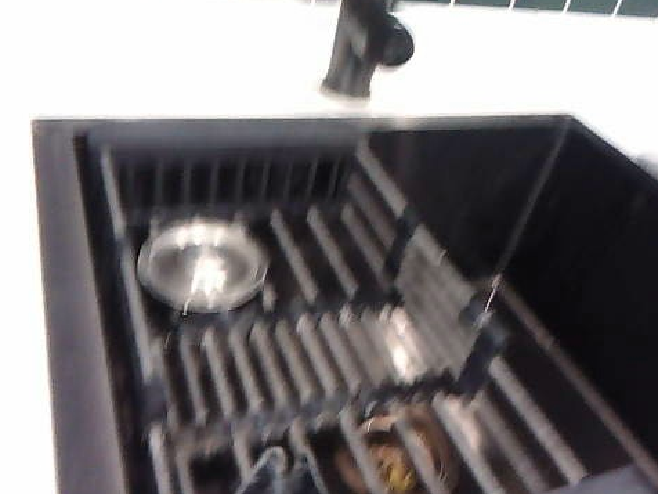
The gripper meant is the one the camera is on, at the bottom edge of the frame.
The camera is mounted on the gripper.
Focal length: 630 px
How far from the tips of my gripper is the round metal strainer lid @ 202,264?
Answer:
Roughly 0.342 meters.
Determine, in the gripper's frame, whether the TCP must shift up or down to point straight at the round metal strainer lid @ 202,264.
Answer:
Down.
